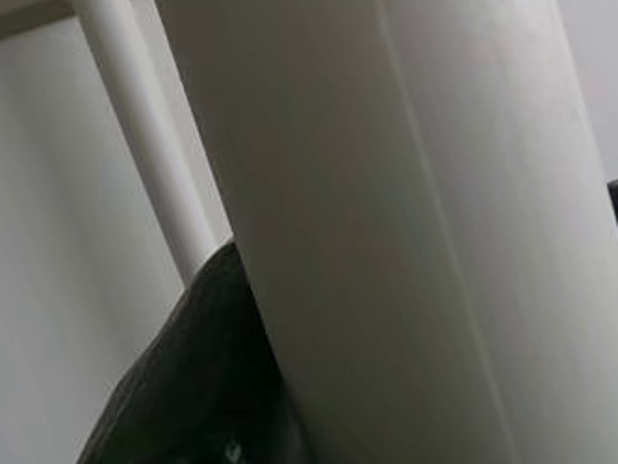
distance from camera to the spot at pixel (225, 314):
2.7 inches
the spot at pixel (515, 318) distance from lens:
2.3 inches
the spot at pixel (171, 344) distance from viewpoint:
2.7 inches
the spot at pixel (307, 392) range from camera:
2.6 inches
